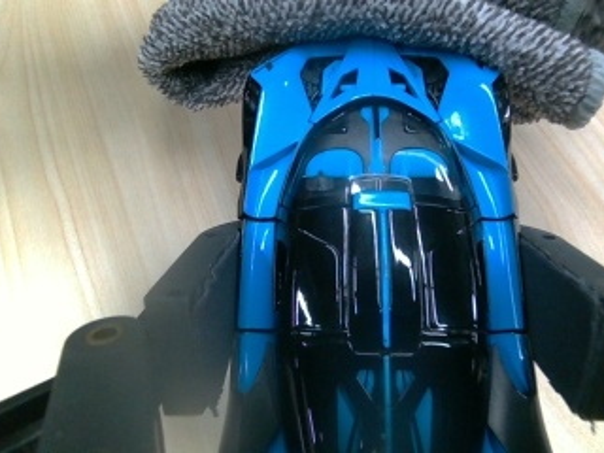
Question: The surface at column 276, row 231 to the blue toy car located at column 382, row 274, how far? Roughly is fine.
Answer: About 2 cm apart.

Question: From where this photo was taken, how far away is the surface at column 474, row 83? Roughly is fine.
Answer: Close to 9 cm.

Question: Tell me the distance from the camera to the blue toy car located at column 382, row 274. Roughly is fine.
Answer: The camera is 8 cm from the blue toy car located at column 382, row 274.

